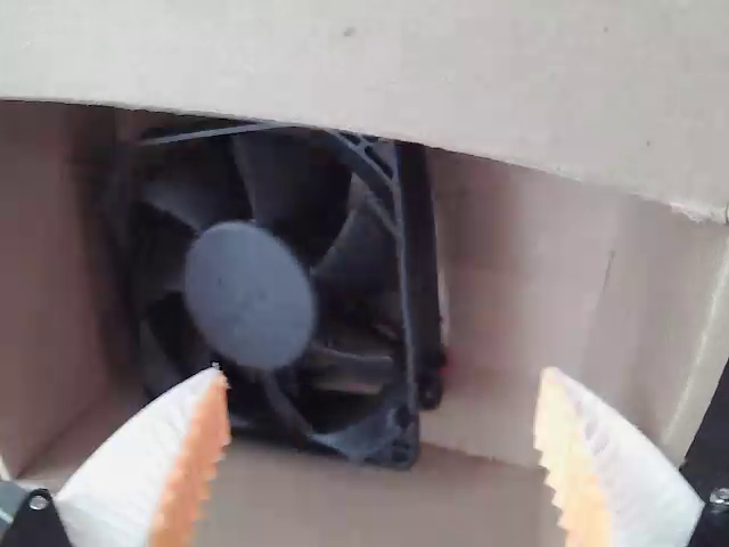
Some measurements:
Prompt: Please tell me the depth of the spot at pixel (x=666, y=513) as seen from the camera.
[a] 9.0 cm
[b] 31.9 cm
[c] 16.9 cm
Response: [a]

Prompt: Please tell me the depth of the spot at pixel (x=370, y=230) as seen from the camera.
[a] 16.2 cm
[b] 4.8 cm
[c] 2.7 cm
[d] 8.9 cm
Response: [a]

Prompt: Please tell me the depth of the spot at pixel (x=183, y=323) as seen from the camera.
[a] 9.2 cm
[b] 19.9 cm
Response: [b]

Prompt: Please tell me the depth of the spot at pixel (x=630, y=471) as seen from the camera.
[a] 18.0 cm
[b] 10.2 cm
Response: [b]

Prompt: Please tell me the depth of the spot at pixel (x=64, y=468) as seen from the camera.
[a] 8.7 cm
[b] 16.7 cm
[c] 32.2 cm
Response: [b]

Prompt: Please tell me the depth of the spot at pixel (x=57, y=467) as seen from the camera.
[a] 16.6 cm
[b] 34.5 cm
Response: [a]

